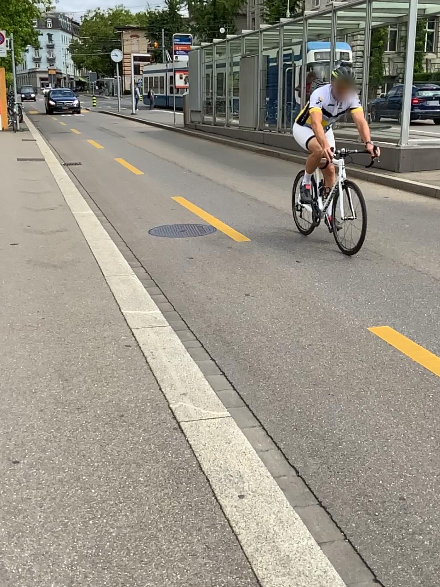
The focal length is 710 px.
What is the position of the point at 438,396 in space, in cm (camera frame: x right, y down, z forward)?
(109, 51, 352)

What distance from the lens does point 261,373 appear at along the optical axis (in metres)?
3.92

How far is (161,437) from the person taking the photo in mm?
2982

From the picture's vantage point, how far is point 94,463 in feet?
8.99

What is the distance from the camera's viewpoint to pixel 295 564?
2.20 metres

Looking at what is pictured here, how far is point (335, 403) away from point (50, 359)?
149 centimetres

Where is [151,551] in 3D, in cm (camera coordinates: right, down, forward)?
(-21, 80, 224)

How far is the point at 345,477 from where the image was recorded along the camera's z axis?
2.86 m

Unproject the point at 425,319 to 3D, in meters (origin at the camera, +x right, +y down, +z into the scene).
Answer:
(1.36, 0.17, 4.69)

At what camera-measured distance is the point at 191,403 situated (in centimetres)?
330

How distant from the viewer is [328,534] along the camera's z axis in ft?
8.23

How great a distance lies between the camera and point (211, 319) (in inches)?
187

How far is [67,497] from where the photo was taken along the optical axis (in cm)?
251
